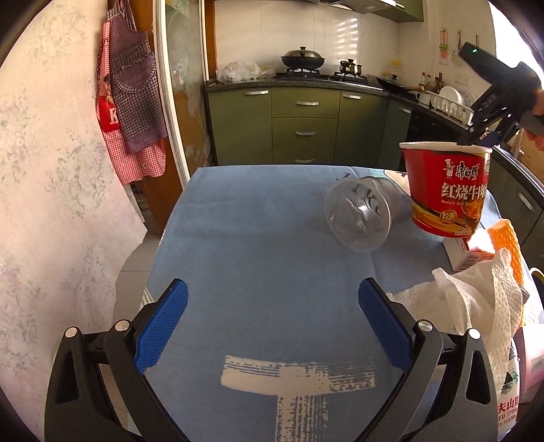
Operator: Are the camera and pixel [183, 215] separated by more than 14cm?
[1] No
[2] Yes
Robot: 2
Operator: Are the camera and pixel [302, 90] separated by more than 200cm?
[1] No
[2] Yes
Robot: 1
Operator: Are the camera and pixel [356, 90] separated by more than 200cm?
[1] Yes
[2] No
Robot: 2
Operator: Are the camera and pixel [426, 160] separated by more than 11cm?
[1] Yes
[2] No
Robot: 1
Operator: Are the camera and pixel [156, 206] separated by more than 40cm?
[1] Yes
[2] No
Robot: 1
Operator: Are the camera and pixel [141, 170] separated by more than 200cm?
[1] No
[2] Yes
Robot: 1
